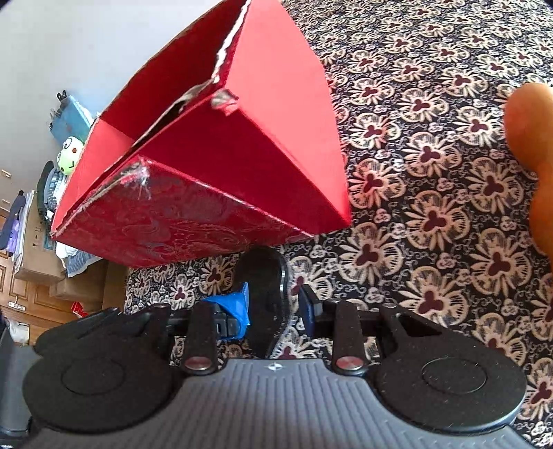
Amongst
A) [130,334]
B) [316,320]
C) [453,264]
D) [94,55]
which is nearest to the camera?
[130,334]

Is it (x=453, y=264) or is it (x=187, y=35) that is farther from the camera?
(x=187, y=35)

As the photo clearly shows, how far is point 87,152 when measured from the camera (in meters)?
0.265

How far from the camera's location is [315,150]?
132 mm

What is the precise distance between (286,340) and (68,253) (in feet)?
2.553

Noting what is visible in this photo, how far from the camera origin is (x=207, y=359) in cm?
5.7

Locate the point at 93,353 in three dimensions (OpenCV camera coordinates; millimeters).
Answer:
(-49, 34, 49)

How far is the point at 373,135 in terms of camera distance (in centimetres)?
17.9

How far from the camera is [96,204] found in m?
0.125

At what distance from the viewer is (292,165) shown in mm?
104

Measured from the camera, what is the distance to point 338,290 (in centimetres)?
15.5

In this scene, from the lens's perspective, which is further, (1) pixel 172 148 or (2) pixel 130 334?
(1) pixel 172 148

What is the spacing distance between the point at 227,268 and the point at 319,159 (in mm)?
126

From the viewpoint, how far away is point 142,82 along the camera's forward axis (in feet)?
0.788

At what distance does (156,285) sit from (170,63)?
0.813ft

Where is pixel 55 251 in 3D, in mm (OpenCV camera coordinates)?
(-937, 114, 792)

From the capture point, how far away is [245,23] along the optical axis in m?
0.092

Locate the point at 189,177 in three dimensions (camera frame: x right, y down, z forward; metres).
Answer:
(-0.038, -0.021, 0.109)

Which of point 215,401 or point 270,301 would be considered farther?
point 270,301

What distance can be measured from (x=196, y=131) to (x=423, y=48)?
0.793ft

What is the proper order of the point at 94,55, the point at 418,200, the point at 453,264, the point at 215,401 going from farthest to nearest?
the point at 94,55 → the point at 418,200 → the point at 453,264 → the point at 215,401

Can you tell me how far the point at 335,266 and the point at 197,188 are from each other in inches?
3.87

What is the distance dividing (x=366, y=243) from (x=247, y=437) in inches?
5.45
